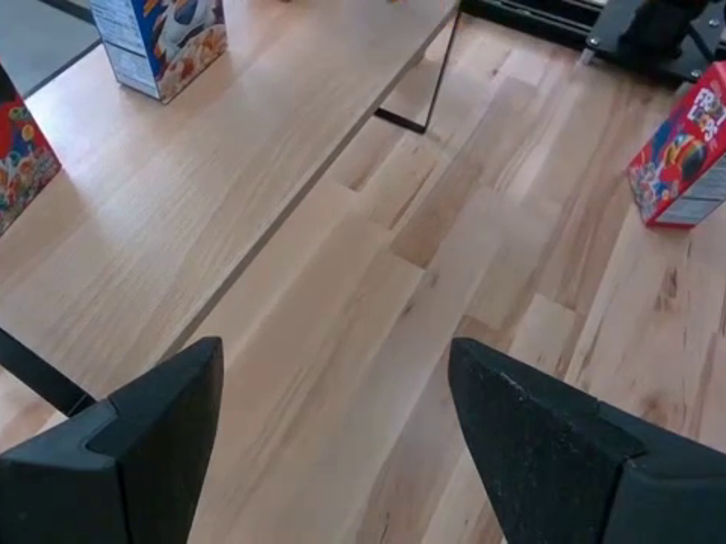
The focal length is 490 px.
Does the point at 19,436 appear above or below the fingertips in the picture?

below

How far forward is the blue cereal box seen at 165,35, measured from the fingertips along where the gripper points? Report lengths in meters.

0.223 meters

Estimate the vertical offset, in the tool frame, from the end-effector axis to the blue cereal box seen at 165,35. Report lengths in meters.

up 0.091 meters

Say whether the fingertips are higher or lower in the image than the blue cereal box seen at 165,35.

lower

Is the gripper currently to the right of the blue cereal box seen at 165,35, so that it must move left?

yes

